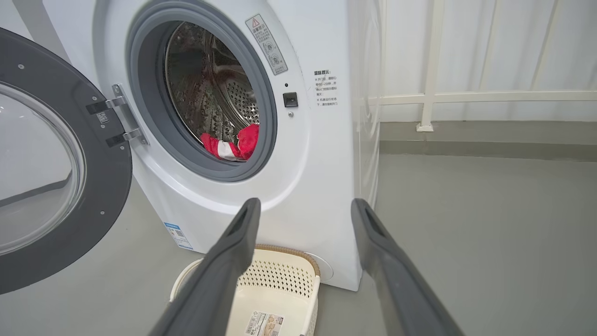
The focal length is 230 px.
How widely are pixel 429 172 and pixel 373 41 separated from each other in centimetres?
71.1

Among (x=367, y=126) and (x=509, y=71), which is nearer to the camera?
(x=367, y=126)

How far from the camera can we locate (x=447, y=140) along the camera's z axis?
105.7 centimetres

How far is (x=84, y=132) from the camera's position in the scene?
0.45 meters

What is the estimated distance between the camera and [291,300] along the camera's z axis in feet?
1.93

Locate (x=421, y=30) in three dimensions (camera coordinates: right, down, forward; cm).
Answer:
(57.8, -72.8, 103.2)

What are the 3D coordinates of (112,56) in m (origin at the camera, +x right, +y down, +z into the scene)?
(-0.379, -0.269, 0.455)

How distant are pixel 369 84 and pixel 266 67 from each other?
0.22 metres

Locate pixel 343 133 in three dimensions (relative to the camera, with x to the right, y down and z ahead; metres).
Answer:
(0.070, -0.081, 0.342)

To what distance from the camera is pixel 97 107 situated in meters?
0.47

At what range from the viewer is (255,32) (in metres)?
0.33

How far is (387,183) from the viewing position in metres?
0.96

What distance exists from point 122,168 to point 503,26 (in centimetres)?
147.2

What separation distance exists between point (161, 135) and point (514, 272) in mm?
925

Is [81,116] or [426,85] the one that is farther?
[426,85]

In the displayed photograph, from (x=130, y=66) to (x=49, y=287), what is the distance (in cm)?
87.1

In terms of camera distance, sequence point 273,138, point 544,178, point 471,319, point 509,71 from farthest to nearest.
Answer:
point 509,71, point 544,178, point 471,319, point 273,138

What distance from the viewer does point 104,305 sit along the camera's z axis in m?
0.67

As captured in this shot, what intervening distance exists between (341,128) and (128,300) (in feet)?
2.61

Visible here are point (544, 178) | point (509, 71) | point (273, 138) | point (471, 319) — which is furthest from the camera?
point (509, 71)

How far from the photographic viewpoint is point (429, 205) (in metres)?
0.81

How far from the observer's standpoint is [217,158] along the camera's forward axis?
595 millimetres

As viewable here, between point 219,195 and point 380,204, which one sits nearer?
point 219,195
